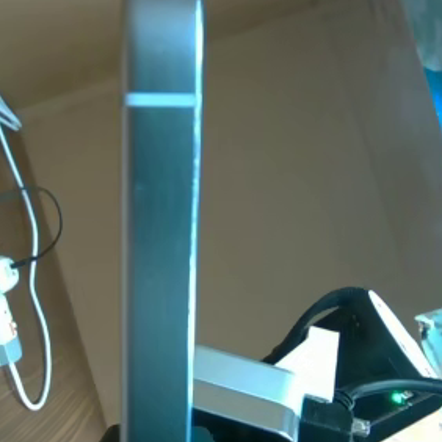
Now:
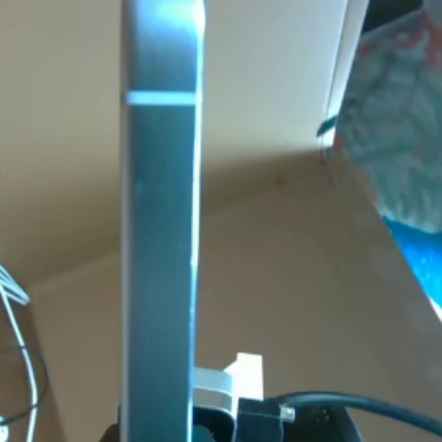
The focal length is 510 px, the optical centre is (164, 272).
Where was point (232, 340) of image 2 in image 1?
[241, 184]
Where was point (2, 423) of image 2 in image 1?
[12, 266]
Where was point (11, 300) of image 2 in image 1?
[3, 125]
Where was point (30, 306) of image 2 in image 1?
[22, 131]
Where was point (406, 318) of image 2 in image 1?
[423, 174]
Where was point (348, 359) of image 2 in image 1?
[357, 211]
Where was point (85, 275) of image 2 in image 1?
[82, 99]
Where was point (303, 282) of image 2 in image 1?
[322, 127]
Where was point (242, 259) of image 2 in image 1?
[259, 94]
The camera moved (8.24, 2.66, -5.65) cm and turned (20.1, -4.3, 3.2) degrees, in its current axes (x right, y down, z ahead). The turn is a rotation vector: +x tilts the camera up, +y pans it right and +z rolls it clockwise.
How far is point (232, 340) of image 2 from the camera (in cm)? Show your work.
Match in image 1: (241, 184)
Lens distortion: small
Without the rotation = (241, 184) rotated by (-20.1, 4.3, -3.2) degrees = (281, 359)
Shift in x = 281 - 232 = 49 px
Pixels from centre = 281 - 164 = 117 px
Depth = (focal length × move right - pixels from centre × move ahead) / shift = (510 × 8.24 - 117 × (-5.65)) / 49 = (4202.4 - (-661.05)) / 49 = 4863.45 / 49 = 99.3 cm
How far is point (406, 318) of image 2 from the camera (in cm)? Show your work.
Match in image 1: (423, 174)
Lens distortion: small
Without the rotation = (423, 174) rotated by (-20.1, 4.3, -3.2) degrees = (469, 339)
Shift in x = 469 - 406 = 63 px
Pixels from centre = 469 - 164 = 305 px
Depth = (focal length × move right - pixels from centre × move ahead) / shift = (510 × 8.24 - 305 × (-5.65)) / 63 = (4202.4 - (-1723.25)) / 63 = 5925.65 / 63 = 94.1 cm
